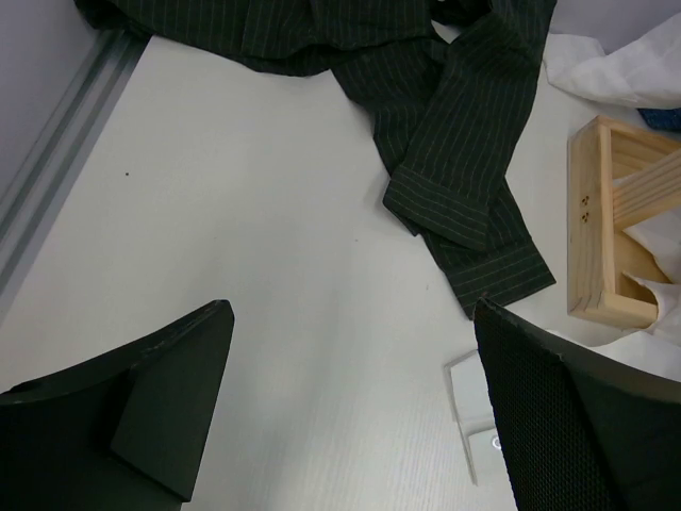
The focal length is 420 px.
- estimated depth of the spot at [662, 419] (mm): 57
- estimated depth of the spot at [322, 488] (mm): 343
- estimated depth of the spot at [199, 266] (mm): 378
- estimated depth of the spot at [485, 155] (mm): 476
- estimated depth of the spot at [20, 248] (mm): 354
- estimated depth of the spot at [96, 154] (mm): 390
